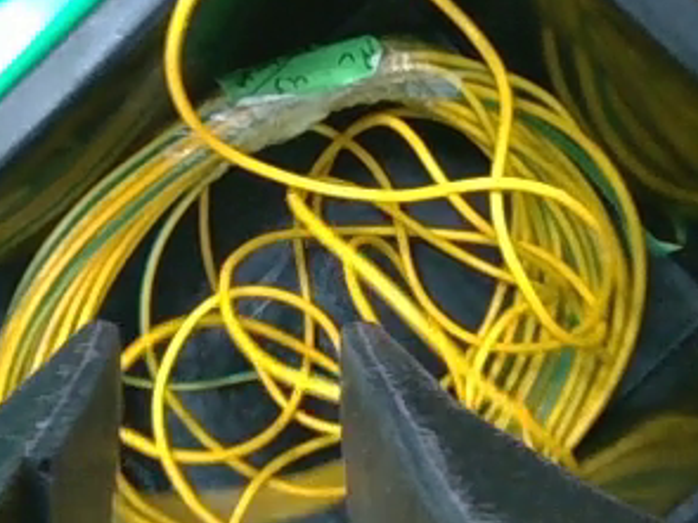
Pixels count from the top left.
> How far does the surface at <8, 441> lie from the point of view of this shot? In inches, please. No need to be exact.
Measured from the camera, the surface at <8, 441> is 4 inches away.
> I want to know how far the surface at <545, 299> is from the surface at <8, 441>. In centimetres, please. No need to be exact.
The estimated distance from the surface at <8, 441> to the surface at <545, 299> is 14 centimetres.
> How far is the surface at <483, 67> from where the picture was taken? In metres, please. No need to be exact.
The surface at <483, 67> lies at roughly 0.20 metres from the camera.
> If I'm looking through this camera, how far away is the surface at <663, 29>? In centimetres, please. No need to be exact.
The surface at <663, 29> appears at a camera distance of 15 centimetres.
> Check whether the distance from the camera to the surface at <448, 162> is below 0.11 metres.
no
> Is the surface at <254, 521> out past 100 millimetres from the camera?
yes
